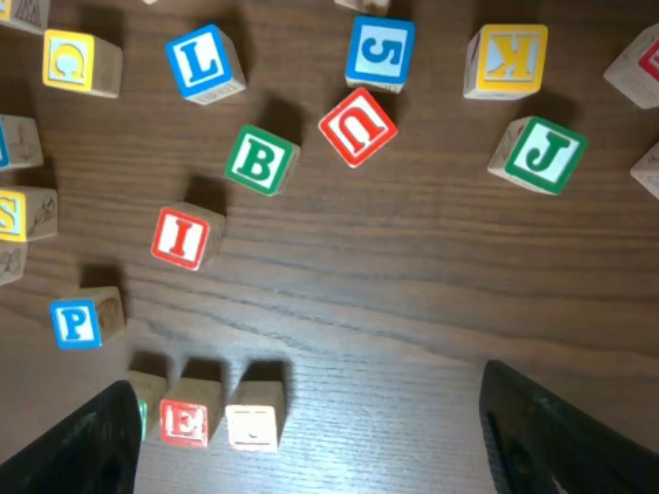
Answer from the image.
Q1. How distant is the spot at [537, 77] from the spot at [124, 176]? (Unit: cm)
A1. 23.7

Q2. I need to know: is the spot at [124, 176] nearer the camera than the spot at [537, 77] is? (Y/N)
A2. N

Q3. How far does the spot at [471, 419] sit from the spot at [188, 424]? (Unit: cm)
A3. 17.5

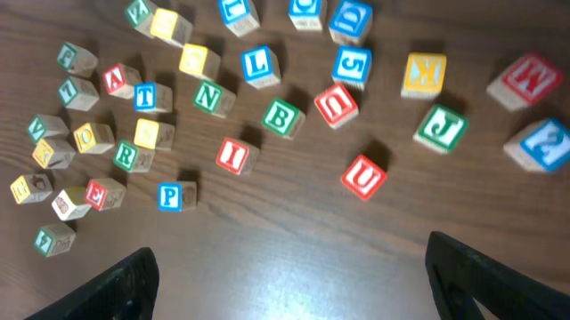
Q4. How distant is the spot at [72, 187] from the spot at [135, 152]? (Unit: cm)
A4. 15.1

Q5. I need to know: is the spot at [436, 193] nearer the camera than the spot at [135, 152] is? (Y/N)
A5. Y

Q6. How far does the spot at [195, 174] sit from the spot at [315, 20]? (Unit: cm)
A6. 21.5

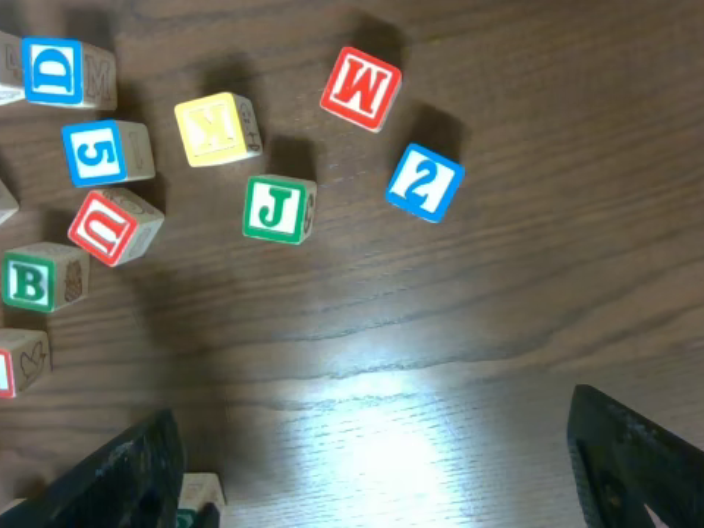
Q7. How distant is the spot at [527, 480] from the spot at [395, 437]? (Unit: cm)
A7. 8.4

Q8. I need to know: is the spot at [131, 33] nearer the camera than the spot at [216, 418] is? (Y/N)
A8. Y

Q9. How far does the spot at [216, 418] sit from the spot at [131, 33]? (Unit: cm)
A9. 22.7

